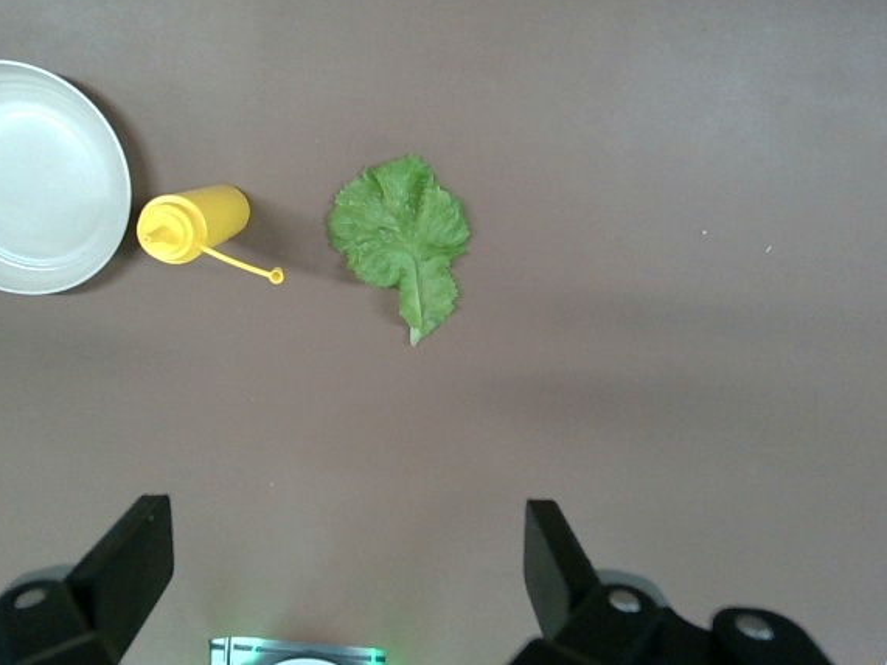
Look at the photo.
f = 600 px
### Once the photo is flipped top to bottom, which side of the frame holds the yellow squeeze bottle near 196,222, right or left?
left

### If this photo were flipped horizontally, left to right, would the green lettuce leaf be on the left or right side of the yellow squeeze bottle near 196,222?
left

